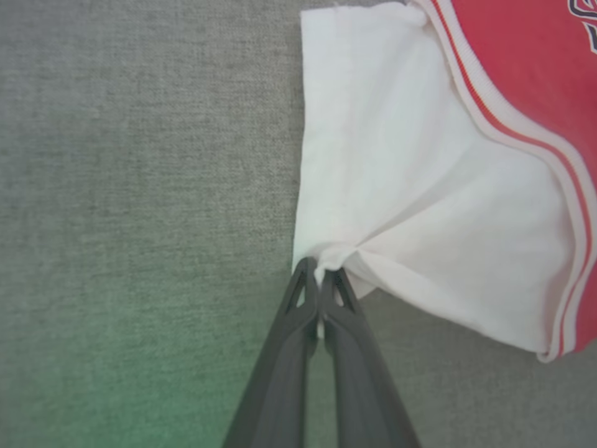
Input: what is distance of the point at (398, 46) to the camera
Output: I'd say 10.7 centimetres.
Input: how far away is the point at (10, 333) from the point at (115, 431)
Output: Straight line: 4.1 centimetres.
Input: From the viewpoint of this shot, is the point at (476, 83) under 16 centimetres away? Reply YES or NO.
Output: YES
